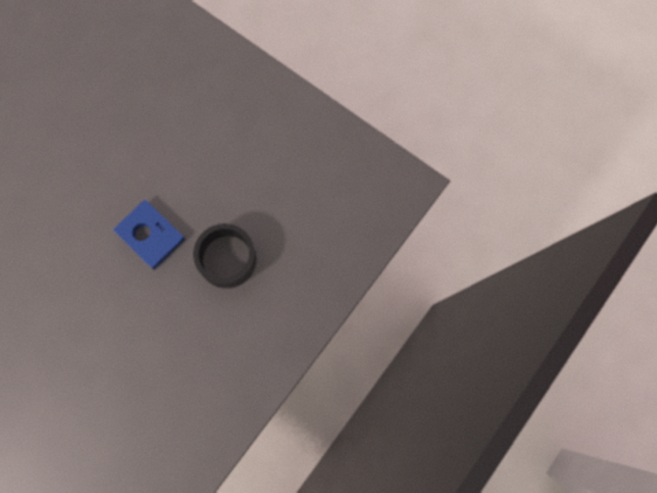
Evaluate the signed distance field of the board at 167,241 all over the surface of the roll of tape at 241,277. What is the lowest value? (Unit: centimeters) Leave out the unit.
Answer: 2.9
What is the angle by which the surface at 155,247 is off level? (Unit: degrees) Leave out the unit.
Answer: 0
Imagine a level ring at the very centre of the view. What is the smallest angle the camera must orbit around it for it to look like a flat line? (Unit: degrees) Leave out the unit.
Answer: 76
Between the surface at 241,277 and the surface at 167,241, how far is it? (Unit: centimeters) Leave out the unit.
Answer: 13.7
